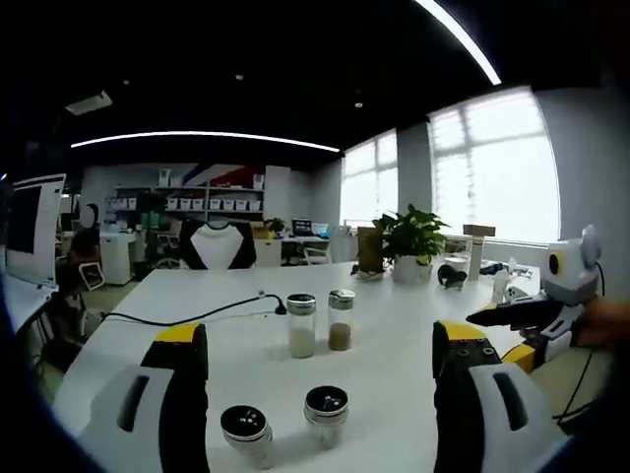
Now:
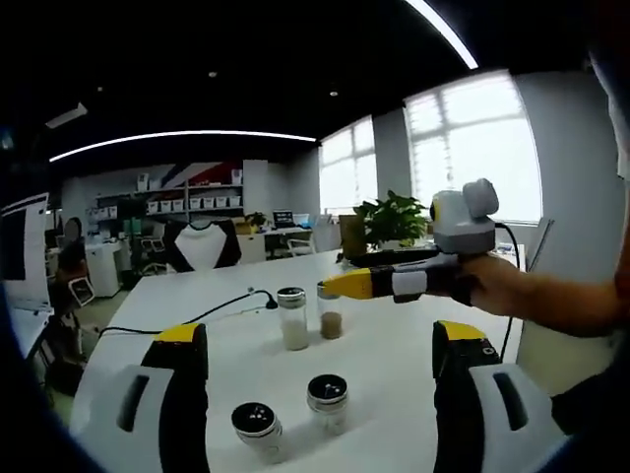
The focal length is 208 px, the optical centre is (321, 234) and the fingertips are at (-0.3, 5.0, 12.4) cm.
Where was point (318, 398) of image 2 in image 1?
[316, 410]
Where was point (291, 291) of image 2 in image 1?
[302, 297]
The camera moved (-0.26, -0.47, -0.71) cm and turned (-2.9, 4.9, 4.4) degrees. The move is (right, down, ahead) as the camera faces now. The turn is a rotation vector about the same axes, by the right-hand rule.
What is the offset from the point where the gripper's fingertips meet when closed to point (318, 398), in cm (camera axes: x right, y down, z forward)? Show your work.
In image 1: (316, 410)
Lens distortion: too large to triangulate
Depth ~ 16.0 cm
Right of the camera ~ -0.3 cm
Down from the camera ~ 16.4 cm
From the fingertips = (right, down, depth) - fingertips = (-0.3, 16.4, 16.0) - (-0.3, 5.0, 12.4) = (0.0, 11.4, 3.6) cm
Would the fingertips close on that exact spot? no
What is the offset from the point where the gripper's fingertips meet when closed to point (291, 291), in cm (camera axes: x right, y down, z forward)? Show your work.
In image 1: (302, 297)
Lens distortion: small
Corrected for the turn = (302, 297) rotated by (2.9, -4.9, -4.4) degrees = (289, 288)
Disparity in y = 288 - 291 = -3 px, too small to triangulate
Depth ~ 38.2 cm
Right of the camera ~ -5.6 cm
Down from the camera ~ 10.8 cm
From the fingertips = (right, down, depth) - fingertips = (-5.6, 10.8, 38.2) - (-0.3, 5.0, 12.4) = (-5.3, 5.8, 25.8) cm
Would the fingertips close on that exact spot? no
